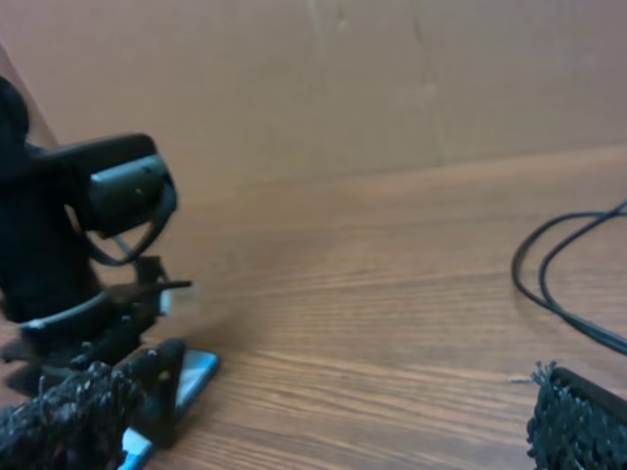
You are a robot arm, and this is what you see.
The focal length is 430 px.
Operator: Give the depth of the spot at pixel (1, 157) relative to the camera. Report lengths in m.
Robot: 0.256 meters
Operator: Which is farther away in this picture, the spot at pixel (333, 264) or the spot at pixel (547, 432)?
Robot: the spot at pixel (333, 264)
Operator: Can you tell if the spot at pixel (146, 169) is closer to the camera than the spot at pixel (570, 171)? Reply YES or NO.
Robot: YES
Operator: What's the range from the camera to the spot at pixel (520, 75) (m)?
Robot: 0.507 meters
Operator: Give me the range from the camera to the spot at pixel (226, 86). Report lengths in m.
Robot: 0.690 meters
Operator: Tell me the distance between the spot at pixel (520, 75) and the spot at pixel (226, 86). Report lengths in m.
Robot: 0.438 meters
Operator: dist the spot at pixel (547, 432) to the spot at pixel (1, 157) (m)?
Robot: 0.300 meters
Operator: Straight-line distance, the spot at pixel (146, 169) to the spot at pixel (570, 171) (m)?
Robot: 0.452 meters
